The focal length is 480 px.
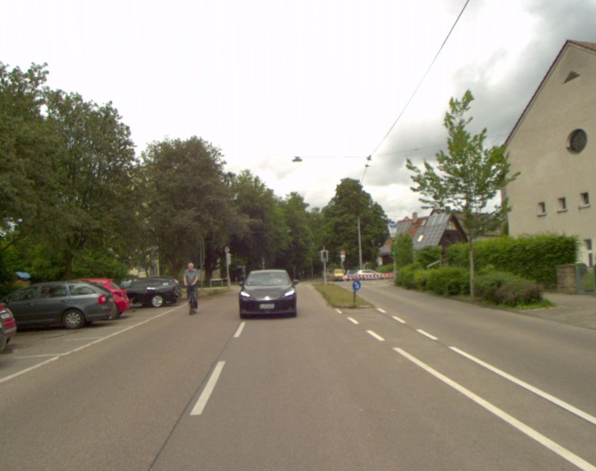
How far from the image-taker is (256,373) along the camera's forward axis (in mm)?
7604

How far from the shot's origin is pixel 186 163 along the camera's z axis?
29.7m

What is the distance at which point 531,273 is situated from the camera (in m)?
22.5

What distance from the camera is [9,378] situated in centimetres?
787

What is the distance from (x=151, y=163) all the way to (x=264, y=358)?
2198 cm

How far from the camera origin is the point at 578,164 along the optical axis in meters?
31.4

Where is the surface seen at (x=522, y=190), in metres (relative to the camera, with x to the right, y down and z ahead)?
(15.81, -3.04, 35.68)

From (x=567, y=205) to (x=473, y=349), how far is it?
27.6 m

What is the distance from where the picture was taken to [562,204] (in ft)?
107

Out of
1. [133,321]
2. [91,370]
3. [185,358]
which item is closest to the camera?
[91,370]

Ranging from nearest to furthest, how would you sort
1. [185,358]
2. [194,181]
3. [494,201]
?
[185,358] < [494,201] < [194,181]

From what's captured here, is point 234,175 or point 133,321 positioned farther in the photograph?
point 234,175

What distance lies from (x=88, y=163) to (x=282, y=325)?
39.9 feet

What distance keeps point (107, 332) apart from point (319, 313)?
286 inches

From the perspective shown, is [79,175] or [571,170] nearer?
[79,175]

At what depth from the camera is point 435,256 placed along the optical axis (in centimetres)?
4452

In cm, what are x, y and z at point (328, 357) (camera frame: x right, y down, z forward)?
(55, 231, 898)

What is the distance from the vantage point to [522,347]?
385 inches

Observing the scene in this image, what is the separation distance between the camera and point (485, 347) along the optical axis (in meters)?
9.90

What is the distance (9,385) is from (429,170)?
1670cm

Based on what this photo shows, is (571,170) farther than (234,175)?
No

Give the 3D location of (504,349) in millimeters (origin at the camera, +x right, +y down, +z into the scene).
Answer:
(3978, 2242, 9486)

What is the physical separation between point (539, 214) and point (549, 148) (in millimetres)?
4365
